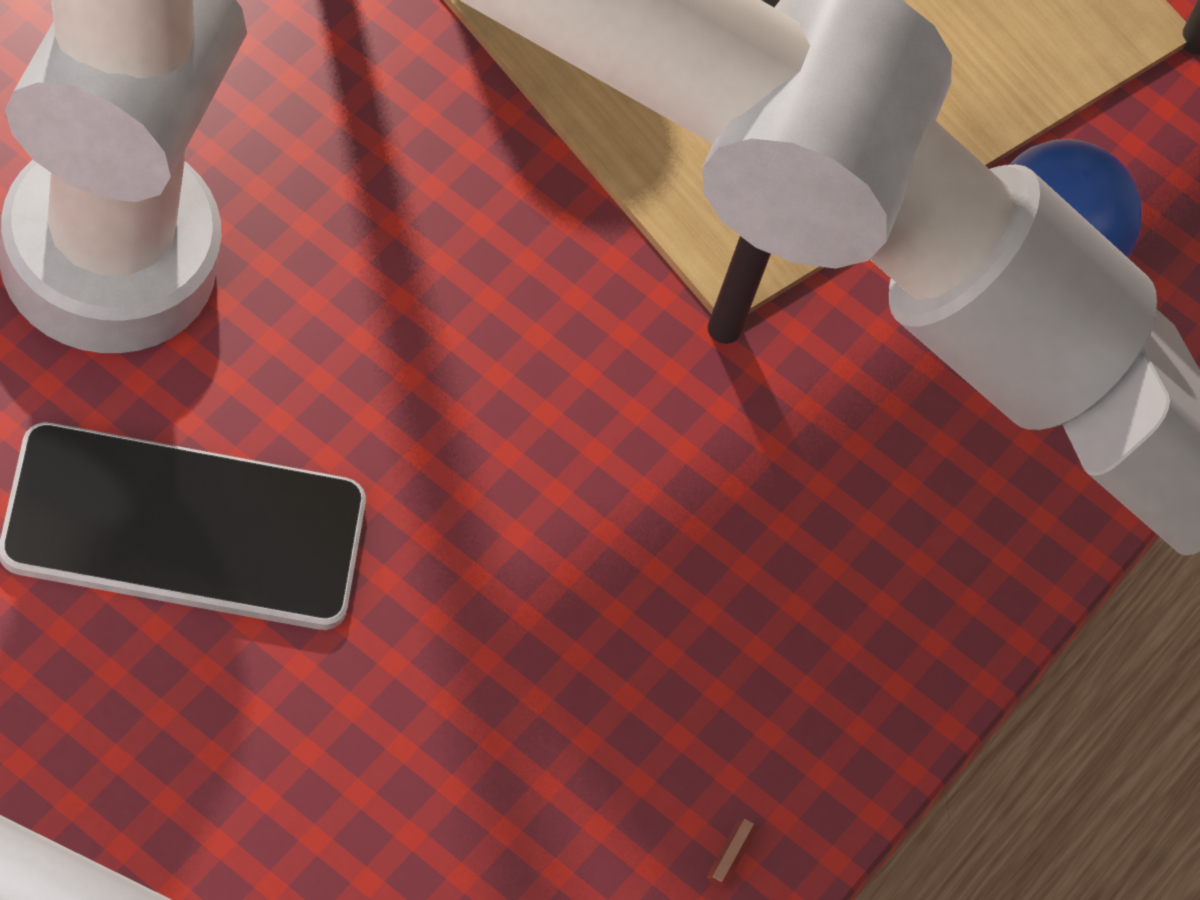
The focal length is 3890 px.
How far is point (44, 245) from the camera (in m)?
1.620
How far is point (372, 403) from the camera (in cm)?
165.0
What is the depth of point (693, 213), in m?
1.717
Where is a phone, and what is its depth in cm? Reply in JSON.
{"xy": [183, 526], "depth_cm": 159.7}
